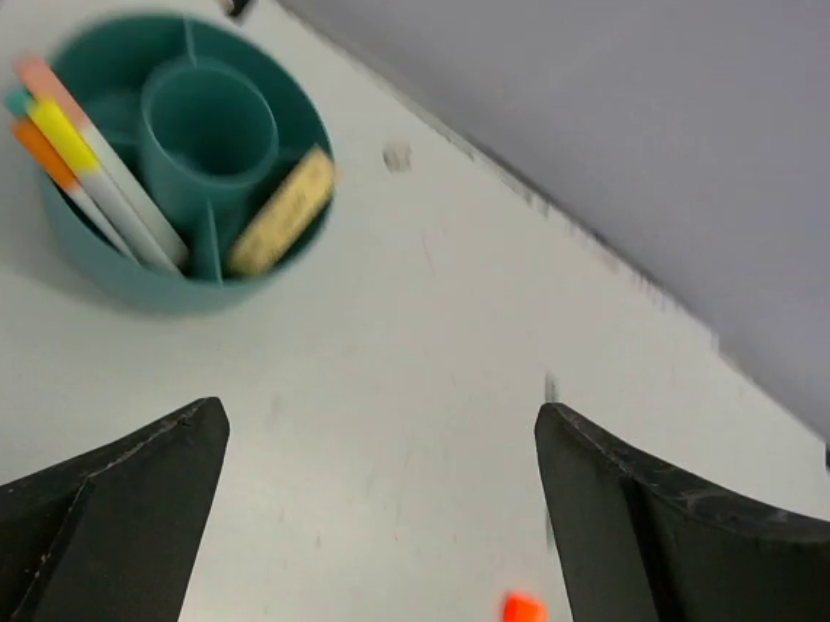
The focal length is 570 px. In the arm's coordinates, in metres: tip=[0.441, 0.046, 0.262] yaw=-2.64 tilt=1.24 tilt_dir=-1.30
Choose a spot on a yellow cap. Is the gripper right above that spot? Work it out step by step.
Yellow cap: pixel (47, 112)
Where the gripper would land: (179, 470)
Offset right in the picture ≈ -0.093 m
Offset up in the picture ≈ 0.128 m
Picture right, in the arm's axes = (cos(yaw), sin(yaw)) = (cos(-2.64), sin(-2.64)) = (-0.877, -0.481)
Picture up, in the arm's axes = (-sin(yaw), cos(yaw)) = (0.481, -0.877)
Move = offset right × picture right + offset up × picture up = -0.093 × (-0.877, -0.481) + 0.128 × (0.481, -0.877) = (0.143, -0.068) m
Goal = tip + move = (0.441, 0.046) + (0.143, -0.068) = (0.584, -0.022) m
Length of the move = √(0.143² + (-0.068)²) = 0.158 m
Lined up (within 0.02 m)? 0.158 ≥ 0.02, so no
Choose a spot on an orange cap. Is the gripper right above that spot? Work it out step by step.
Orange cap: pixel (524, 612)
Where the gripper would land: (179, 470)
Offset right in the picture ≈ 0.265 m
Offset up in the picture ≈ -0.099 m
Picture right, in the arm's axes = (cos(yaw), sin(yaw)) = (cos(-2.64), sin(-2.64)) = (-0.877, -0.481)
Picture up, in the arm's axes = (-sin(yaw), cos(yaw)) = (0.481, -0.877)
Move = offset right × picture right + offset up × picture up = 0.265 × (-0.877, -0.481) + (-0.099) × (0.481, -0.877) = (-0.280, -0.041) m
Goal = tip + move = (0.441, 0.046) + (-0.280, -0.041) = (0.161, 0.005) m
Length of the move = √((-0.280)² + (-0.041)²) = 0.283 m
Lined up (within 0.02 m)? 0.283 ≥ 0.02, so no
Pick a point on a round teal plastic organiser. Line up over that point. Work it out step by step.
Round teal plastic organiser: pixel (117, 57)
Where the gripper would land: (179, 470)
Offset right in the picture ≈ -0.071 m
Offset up in the picture ≈ 0.207 m
Picture right, in the arm's axes = (cos(yaw), sin(yaw)) = (cos(-2.64), sin(-2.64)) = (-0.877, -0.481)
Picture up, in the arm's axes = (-sin(yaw), cos(yaw)) = (0.481, -0.877)
Move = offset right × picture right + offset up × picture up = -0.071 × (-0.877, -0.481) + 0.207 × (0.481, -0.877) = (0.162, -0.147) m
Goal = tip + move = (0.441, 0.046) + (0.162, -0.147) = (0.603, -0.101) m
Length of the move = √(0.162² + (-0.147)²) = 0.219 m
Already lined up (within 0.02 m)? 0.219 ≥ 0.02, so no
